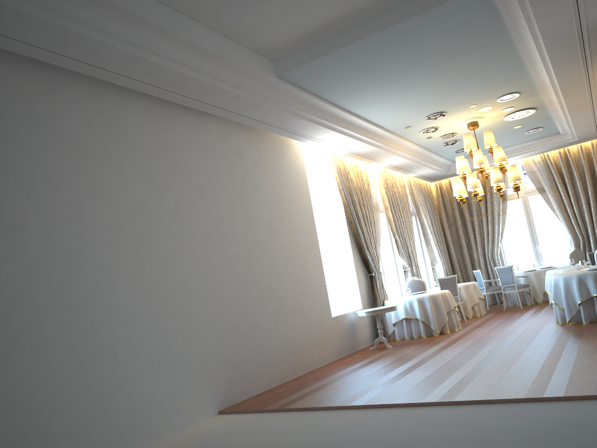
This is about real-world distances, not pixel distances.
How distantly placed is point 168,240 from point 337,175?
5.20 meters

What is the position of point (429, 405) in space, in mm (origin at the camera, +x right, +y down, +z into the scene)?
(1326, 1825, 5213)

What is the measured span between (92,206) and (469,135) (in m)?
8.06

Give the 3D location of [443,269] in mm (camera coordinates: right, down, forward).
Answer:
(4246, 1319, 15093)

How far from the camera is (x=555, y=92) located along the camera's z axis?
9.54m

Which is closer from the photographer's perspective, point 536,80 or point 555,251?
point 536,80

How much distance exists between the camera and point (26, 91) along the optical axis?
17.4ft

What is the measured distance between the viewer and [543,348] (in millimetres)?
7032

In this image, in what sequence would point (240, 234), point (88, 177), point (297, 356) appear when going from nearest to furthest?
point (88, 177) → point (240, 234) → point (297, 356)

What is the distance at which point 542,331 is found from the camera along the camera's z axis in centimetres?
855

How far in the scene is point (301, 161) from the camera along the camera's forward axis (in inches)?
393

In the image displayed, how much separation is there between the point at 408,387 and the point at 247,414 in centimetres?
198

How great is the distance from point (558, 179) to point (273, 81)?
35.2ft

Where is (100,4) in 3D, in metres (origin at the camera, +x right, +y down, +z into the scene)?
(-1.86, -2.06, 4.87)

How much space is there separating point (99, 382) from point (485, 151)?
12.4m

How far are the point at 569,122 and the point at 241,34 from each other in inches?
354

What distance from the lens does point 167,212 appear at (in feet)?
21.7

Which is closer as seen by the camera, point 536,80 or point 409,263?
point 536,80

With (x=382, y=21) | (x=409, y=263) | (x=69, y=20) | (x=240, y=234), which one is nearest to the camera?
(x=69, y=20)

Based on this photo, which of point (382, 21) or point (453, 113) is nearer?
point (382, 21)

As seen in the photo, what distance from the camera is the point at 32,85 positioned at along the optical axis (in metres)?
5.37

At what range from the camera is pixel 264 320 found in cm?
786

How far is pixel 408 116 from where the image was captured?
398 inches
